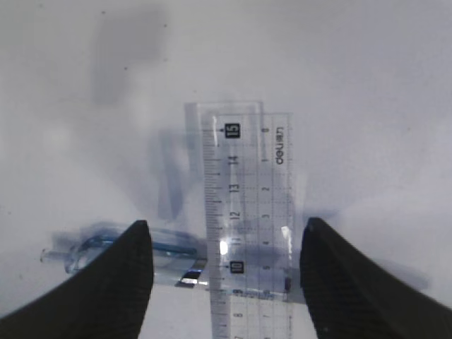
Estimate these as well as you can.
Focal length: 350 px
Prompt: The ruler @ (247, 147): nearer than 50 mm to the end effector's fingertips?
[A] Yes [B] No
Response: [A] Yes

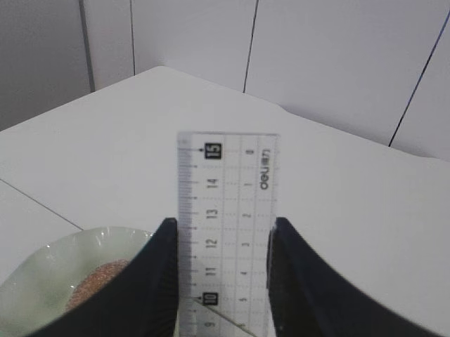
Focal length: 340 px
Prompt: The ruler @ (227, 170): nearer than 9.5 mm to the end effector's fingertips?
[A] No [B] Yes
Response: [A] No

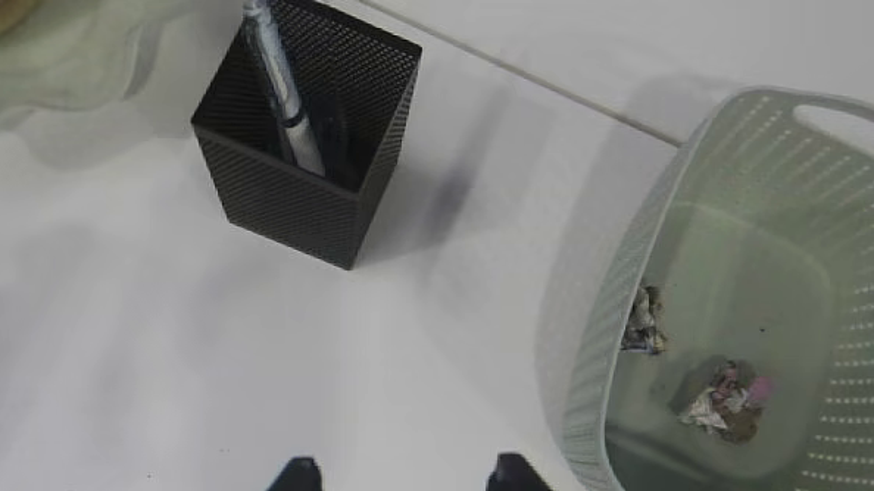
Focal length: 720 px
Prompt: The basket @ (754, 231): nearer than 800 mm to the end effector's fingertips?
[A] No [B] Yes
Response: [B] Yes

